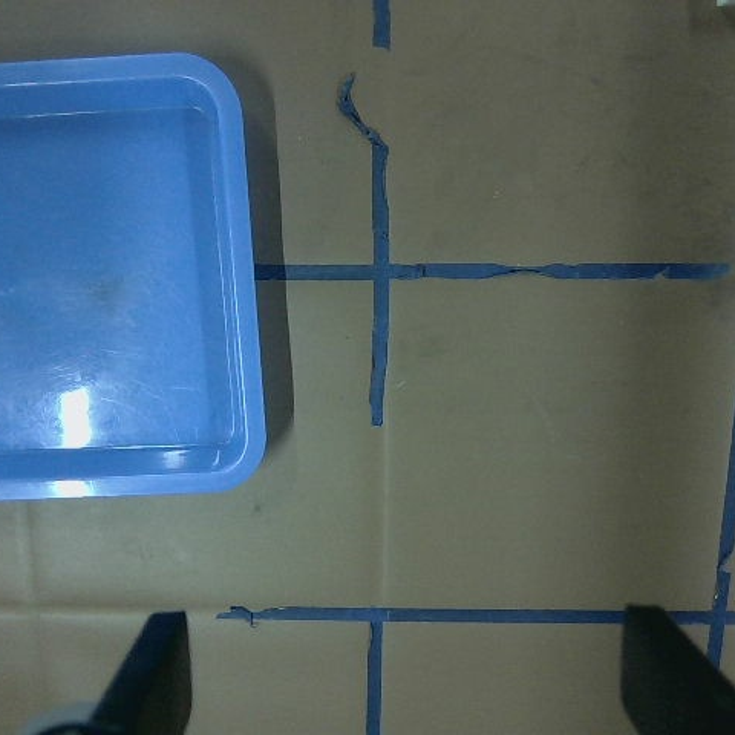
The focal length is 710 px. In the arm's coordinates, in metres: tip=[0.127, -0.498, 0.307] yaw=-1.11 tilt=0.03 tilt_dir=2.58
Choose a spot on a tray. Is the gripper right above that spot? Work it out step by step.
Tray: pixel (58, 320)
Where the gripper would land: (380, 394)
Offset right in the image ≈ -0.210 m
Offset up in the image ≈ 0.054 m
Image right, in the arm's axes = (cos(yaw), sin(yaw)) = (cos(-1.11), sin(-1.11)) = (0.445, -0.896)
Image up, in the arm's axes = (-sin(yaw), cos(yaw)) = (0.896, 0.445)
Move = offset right * image right + offset up * image up = -0.210 * (0.445, -0.896) + 0.054 * (0.896, 0.445) = (-0.045, 0.212) m
Target = tip + move = (0.127, -0.498) + (-0.045, 0.212) = (0.082, -0.286) m
Distance to move = sqrt((-0.045)^2 + 0.212^2) = 0.217 m
Lined up (within 0.02 m)? 0.217 >= 0.02, so no
